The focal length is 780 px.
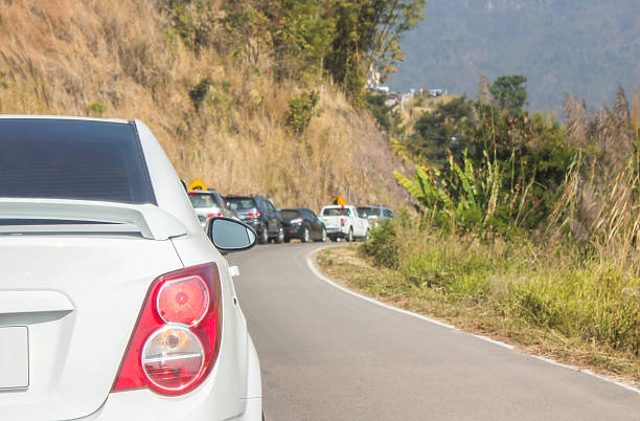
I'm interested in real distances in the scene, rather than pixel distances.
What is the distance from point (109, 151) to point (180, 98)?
38215 millimetres

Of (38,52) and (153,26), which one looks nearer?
(38,52)

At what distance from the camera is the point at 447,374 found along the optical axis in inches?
265

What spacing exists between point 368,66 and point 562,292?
158 feet

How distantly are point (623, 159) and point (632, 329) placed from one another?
4.07 meters

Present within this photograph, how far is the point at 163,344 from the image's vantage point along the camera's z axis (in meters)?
2.40

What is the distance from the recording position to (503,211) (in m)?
14.8

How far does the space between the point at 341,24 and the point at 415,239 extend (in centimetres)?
4057

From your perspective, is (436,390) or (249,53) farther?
(249,53)

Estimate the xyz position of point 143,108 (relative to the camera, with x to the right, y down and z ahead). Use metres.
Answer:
(-8.66, -5.01, 38.56)

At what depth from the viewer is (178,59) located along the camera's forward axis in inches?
1676

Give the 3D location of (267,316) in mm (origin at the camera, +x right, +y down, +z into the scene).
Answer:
(-687, 1381, 10203)

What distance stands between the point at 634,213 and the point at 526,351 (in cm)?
359

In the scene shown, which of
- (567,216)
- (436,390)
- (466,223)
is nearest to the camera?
(436,390)

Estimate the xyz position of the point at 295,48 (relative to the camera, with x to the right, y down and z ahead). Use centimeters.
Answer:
(-153, -1003, 4869)

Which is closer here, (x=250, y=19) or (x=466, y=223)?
(x=466, y=223)

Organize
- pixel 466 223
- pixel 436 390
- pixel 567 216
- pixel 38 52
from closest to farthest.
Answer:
pixel 436 390 < pixel 567 216 < pixel 466 223 < pixel 38 52

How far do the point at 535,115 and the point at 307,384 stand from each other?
11.4 m

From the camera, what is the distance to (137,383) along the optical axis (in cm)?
234

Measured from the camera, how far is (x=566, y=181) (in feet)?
41.7

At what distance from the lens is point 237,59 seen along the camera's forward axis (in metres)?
46.2

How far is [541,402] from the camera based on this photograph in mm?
5801

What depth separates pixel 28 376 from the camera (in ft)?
7.46
